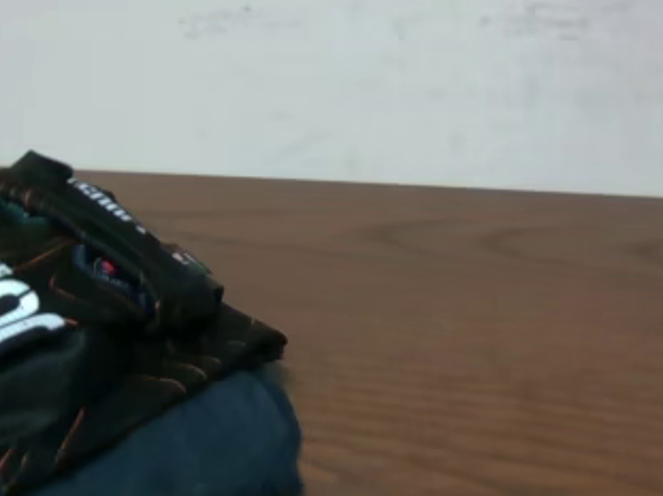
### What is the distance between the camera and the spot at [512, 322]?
The distance from the camera to the spot at [512, 322] is 0.431 m.

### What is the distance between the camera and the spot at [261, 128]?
The distance from the camera to the spot at [261, 128] is 0.618 m.

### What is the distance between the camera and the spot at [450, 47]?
The distance from the camera to the spot at [450, 47] is 0.565 m.

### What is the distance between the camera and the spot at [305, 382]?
The distance from the camera to the spot at [305, 382] is 0.379 m.

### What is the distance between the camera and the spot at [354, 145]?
The distance from the camera to the spot at [354, 145] is 0.613 m.

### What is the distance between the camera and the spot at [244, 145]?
The distance from the camera to the spot at [244, 145] is 0.627 m.

